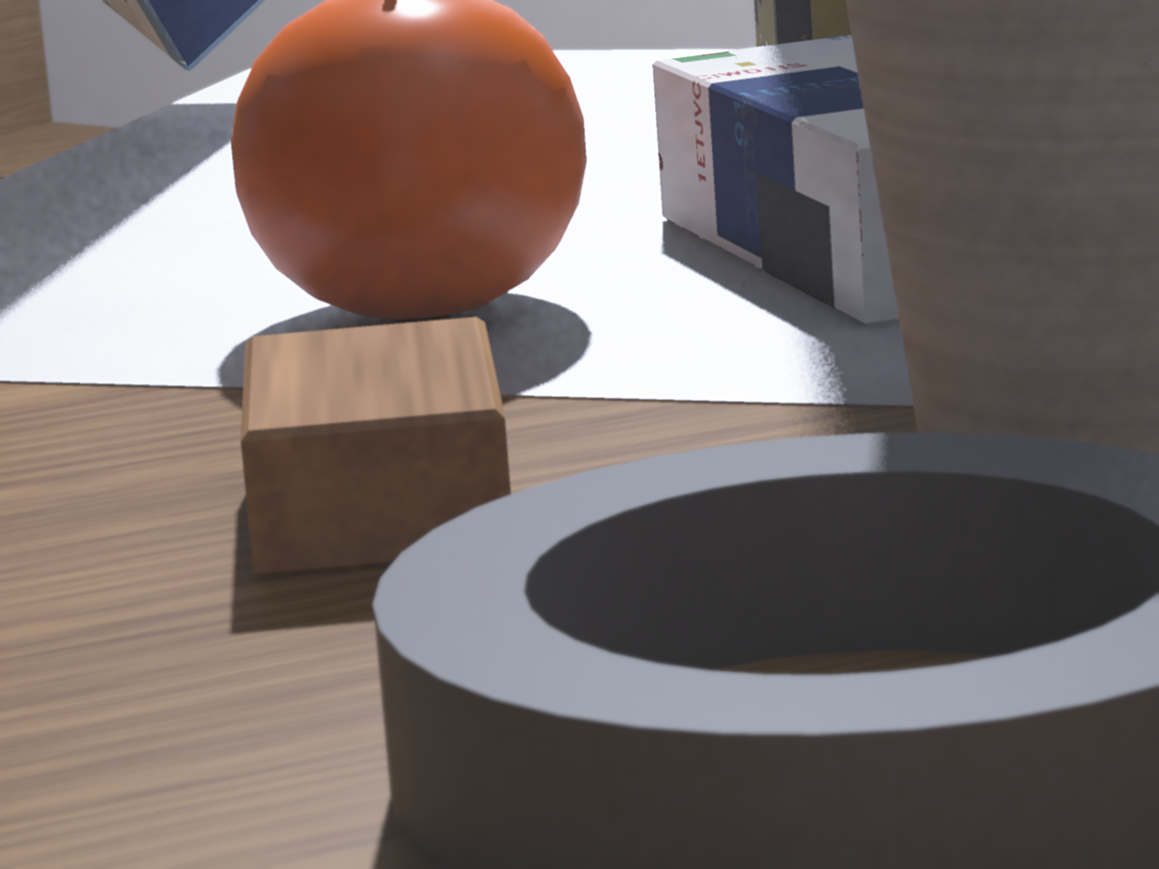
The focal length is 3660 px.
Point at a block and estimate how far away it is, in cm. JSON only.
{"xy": [367, 441], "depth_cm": 51.3}
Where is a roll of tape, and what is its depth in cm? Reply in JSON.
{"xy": [780, 581], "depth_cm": 46.7}
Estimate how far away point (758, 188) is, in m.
0.669
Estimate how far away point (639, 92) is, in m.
0.860
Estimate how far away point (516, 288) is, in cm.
67.7
